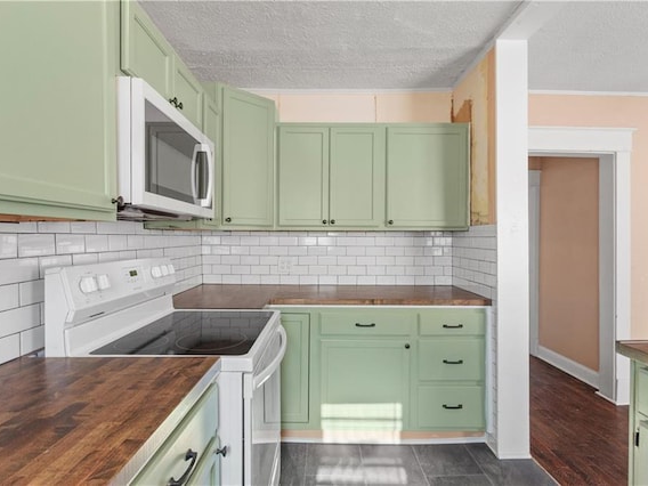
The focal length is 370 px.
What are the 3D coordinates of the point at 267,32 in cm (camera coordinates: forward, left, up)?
(206, 32, 118)

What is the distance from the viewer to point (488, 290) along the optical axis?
2281 millimetres

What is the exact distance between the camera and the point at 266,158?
8.43 ft

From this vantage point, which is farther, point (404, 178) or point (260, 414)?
point (404, 178)

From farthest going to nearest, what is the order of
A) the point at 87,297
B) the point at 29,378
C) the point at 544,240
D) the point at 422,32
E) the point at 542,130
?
1. the point at 544,240
2. the point at 542,130
3. the point at 422,32
4. the point at 87,297
5. the point at 29,378

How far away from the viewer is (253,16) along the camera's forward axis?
1.91 meters

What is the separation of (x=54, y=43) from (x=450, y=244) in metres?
2.67

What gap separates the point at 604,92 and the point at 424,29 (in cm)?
188

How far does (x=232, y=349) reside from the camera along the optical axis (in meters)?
1.29

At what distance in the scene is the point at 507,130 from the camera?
216 centimetres

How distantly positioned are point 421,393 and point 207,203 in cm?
171

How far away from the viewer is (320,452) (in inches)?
87.7

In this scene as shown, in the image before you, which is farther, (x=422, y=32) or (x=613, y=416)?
(x=613, y=416)

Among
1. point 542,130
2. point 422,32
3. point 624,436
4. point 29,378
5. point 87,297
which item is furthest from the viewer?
point 542,130

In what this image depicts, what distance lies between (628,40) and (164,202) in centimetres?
271

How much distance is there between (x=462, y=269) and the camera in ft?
8.87

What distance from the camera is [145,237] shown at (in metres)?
2.06

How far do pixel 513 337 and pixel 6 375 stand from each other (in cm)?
231

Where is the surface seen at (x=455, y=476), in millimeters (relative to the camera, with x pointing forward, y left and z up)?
(2007, -716, -1268)

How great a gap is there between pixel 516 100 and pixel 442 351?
1.56 metres

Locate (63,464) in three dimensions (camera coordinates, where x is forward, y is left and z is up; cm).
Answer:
(61, 44, -37)

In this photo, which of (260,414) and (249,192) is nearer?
(260,414)

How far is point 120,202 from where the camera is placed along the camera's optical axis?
3.75 ft
